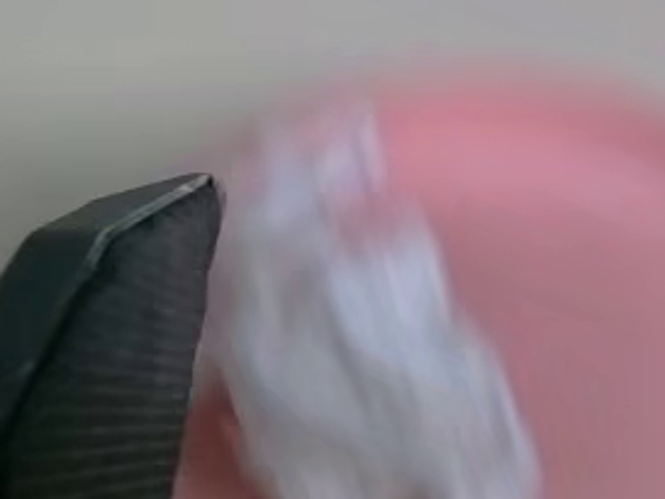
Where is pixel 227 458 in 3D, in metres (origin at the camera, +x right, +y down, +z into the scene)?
(-0.016, 0.034, 0.163)

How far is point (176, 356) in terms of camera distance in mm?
89

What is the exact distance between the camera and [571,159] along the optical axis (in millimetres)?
227

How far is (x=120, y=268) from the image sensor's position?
78 millimetres

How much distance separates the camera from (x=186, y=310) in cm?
9.3

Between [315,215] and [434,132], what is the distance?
0.134ft

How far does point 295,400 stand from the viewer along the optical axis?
16.6 centimetres

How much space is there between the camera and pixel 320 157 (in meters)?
0.190

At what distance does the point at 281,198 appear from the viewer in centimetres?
18.3

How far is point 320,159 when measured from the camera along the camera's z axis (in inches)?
7.48

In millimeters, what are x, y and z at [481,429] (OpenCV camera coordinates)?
(27, 32, 173)

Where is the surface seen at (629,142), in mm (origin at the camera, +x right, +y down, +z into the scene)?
(74, -26, 231)

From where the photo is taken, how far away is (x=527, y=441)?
17.5 cm
